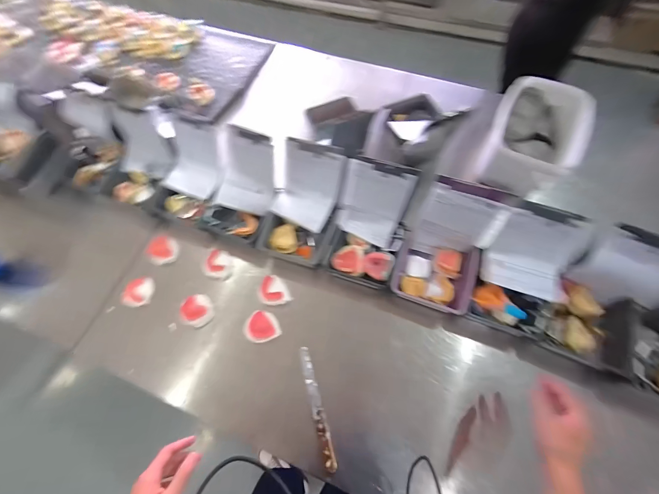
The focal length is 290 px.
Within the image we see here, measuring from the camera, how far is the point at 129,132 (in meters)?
0.795

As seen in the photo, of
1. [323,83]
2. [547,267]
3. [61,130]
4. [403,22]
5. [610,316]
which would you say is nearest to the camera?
[547,267]

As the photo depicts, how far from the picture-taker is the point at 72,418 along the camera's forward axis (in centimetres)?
153.3

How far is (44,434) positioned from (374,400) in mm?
1848

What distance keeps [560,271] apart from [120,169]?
116.4cm

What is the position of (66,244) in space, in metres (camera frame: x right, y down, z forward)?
(-0.812, -0.007, 0.888)

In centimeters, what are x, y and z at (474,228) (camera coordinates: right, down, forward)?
(36.9, -4.6, 73.2)

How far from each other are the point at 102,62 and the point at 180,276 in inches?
35.35

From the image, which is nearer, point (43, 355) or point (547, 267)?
point (547, 267)

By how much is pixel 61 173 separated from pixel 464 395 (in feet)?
4.100

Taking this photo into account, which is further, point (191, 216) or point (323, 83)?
point (323, 83)

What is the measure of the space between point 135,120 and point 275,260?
537 mm

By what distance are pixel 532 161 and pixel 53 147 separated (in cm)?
130.2

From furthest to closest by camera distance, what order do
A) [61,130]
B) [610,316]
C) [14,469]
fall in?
[14,469]
[61,130]
[610,316]

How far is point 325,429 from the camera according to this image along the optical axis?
592 millimetres

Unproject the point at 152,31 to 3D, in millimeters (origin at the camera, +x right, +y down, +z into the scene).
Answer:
(-690, -838, 1116)

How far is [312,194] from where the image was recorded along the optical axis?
72.4 cm

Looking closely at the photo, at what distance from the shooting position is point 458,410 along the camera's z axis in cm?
62.1

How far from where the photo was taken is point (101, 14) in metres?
1.149

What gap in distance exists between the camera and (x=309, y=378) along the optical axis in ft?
2.093

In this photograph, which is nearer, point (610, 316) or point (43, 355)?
point (610, 316)

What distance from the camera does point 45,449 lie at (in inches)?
57.30

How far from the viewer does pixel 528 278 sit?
64.3 centimetres
